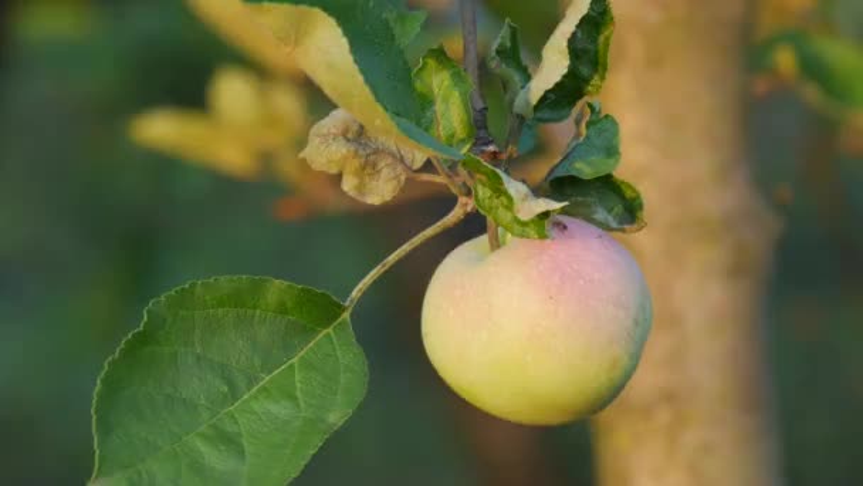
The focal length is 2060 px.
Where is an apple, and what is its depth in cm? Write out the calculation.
Location: (537, 323)
Edges: (423, 340), (650, 306)
Size in pixels = sqrt((650 - 423)**2 + (340 - 306)**2) = 230 px
Physical size ~ 6.6 cm
Distance from the camera = focal length * physical size / size in pixels = 2060 * 6.6 / 230 = 59.1 cm
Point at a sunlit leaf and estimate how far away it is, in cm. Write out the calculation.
Location: (359, 158)
Edges: (310, 132), (405, 179)
Size in pixels = sqrt((405 - 310)**2 + (179 - 132)**2) = 106 px
Physical size ~ 3.1 cm
Distance from the camera = focal length * physical size / size in pixels = 2060 * 3.1 / 106 = 60.2 cm
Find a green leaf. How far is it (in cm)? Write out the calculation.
Location: (510, 201)
Edges: (462, 164), (547, 230)
Size in pixels = sqrt((547 - 462)**2 + (230 - 164)**2) = 108 px
Physical size ~ 3.0 cm
Distance from the camera = focal length * physical size / size in pixels = 2060 * 3.0 / 108 = 57.2 cm
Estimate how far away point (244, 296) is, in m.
0.60
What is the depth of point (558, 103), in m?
0.61
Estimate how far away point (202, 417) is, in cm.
59.2
